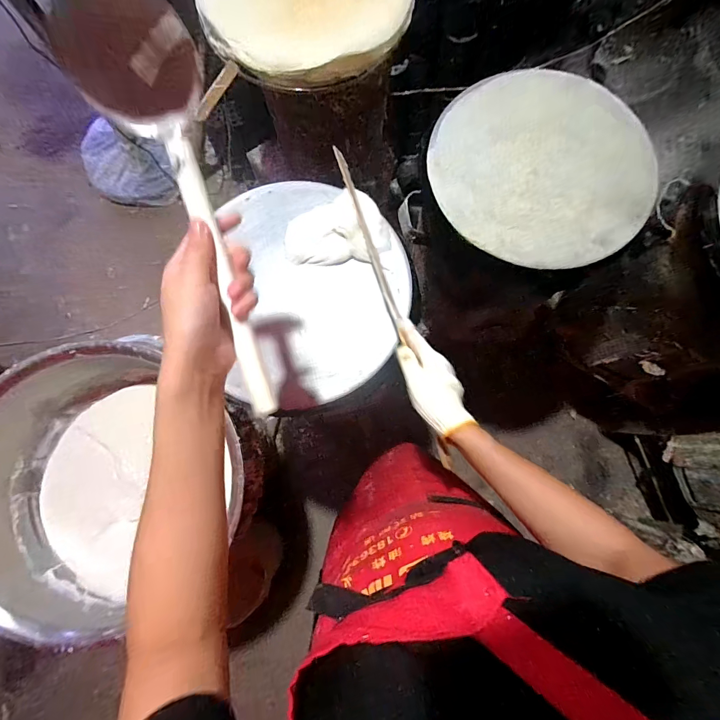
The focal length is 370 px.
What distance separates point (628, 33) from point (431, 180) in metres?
1.69

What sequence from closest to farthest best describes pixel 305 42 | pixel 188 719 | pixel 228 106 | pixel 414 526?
pixel 188 719
pixel 414 526
pixel 305 42
pixel 228 106

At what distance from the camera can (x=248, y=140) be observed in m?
1.31

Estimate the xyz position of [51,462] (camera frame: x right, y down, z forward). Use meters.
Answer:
(-0.661, 0.219, 0.783)

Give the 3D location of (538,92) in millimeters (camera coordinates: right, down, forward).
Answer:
(300, -449, 614)

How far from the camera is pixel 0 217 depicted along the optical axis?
158.7 centimetres

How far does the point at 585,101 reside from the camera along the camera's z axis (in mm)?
614

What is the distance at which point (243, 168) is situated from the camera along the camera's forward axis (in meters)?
1.40

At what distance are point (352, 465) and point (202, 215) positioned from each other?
1.18 metres

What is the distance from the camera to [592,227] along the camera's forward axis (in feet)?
1.93

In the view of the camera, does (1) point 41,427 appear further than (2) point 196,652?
Yes

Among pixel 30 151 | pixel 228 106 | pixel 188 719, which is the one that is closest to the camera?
pixel 188 719

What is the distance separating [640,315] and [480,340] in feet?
1.94

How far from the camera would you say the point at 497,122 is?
24.37 inches

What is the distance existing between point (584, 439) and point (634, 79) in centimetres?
153.3

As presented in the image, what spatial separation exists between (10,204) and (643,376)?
2.45 metres

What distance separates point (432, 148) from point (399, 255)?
20.6cm

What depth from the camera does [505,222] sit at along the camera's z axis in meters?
0.60

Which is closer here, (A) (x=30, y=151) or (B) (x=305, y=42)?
(B) (x=305, y=42)

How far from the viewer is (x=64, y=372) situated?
0.75m

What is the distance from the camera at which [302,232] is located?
0.58m

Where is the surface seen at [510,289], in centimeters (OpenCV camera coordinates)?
(51.4, -24.0, 124.7)

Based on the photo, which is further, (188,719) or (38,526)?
(38,526)
